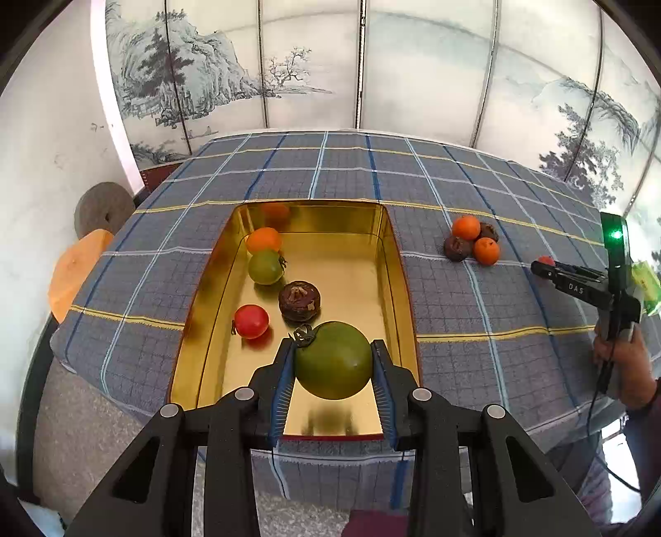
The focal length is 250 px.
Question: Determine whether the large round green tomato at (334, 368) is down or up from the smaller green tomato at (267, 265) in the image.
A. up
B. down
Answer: B. down

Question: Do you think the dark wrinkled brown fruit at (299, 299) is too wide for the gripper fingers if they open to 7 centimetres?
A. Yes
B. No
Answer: B. No

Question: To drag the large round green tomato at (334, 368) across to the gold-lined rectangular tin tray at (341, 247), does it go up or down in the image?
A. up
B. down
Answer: A. up

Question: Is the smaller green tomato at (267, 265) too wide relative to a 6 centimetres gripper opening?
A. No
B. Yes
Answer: A. No

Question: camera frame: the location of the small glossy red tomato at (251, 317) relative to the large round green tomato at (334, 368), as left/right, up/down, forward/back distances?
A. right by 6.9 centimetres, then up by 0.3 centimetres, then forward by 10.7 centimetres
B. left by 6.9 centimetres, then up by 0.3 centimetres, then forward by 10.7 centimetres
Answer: B. left by 6.9 centimetres, then up by 0.3 centimetres, then forward by 10.7 centimetres

